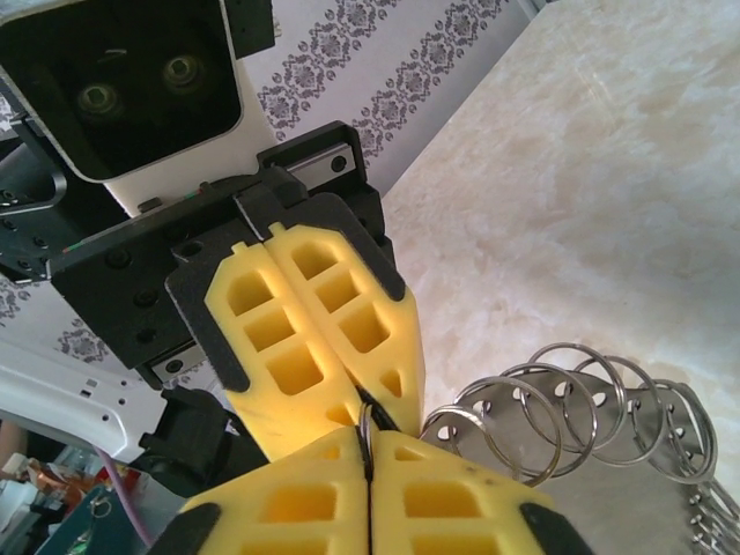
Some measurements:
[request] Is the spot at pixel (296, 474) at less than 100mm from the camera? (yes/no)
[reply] yes
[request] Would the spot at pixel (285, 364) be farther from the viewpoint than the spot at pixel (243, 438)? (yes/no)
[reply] no
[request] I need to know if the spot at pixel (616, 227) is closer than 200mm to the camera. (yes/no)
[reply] no
